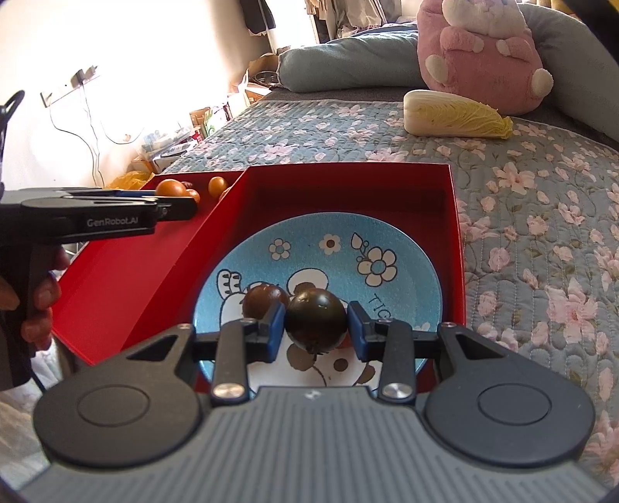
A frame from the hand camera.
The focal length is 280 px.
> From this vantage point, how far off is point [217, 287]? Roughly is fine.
~26 centimeters.
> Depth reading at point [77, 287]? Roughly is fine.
~33 centimeters.
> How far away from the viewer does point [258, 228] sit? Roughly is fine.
~34 centimeters.
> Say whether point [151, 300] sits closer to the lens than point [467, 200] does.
Yes.
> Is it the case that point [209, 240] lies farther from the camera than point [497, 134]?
No.
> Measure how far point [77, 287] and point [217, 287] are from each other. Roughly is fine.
~28 centimeters.
